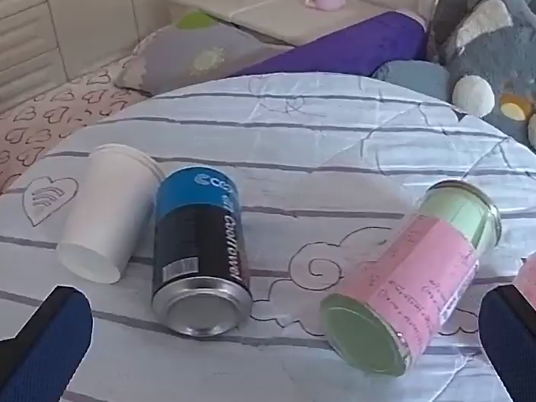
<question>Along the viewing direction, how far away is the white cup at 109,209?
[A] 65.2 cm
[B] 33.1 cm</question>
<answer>[B]</answer>
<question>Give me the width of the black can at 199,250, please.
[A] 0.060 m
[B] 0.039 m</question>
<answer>[A]</answer>
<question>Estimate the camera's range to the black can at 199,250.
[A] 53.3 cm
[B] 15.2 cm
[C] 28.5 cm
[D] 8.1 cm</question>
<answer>[C]</answer>
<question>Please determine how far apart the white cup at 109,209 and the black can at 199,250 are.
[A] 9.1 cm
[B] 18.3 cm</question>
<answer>[A]</answer>
